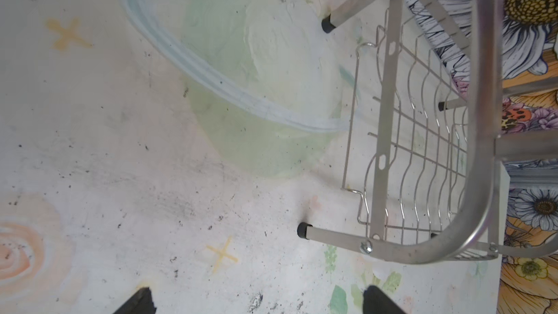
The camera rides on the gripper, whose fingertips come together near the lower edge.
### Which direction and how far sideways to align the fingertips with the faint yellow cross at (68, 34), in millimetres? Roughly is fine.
left 125 millimetres

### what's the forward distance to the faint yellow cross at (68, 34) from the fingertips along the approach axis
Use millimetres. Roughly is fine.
approx. 109 millimetres

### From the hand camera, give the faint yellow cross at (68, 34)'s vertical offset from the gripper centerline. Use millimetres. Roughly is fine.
up 95 millimetres

